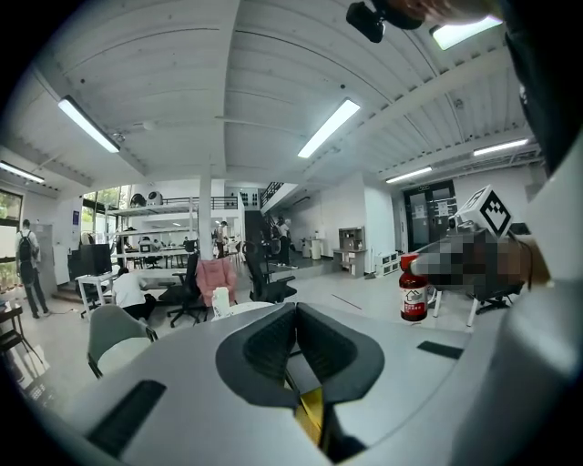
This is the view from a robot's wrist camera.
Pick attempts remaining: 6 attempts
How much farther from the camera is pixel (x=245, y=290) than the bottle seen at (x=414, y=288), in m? Roughly 2.72 m farther from the camera.
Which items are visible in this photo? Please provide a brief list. Gripper, red bottle, chairs, shelving, ceiling lights, people
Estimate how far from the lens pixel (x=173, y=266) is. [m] 3.55 m.
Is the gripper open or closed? The tips of the gripper's jaws appear to be closed together.
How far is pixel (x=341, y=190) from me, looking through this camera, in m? Pixel (x=341, y=190) sits about 3.98 m away.
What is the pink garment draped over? The pink garment is draped over a chair.
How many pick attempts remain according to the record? 6 attempts
